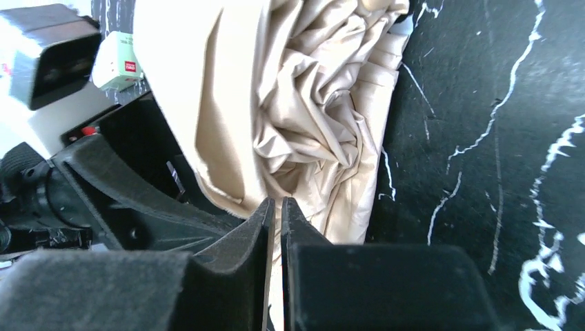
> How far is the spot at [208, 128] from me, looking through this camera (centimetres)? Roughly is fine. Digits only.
14
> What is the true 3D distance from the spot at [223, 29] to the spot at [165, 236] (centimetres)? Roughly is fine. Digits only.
12
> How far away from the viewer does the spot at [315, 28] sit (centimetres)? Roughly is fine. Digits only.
13
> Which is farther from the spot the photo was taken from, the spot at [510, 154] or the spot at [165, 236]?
spot at [165, 236]
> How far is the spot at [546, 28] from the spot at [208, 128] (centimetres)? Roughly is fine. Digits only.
15
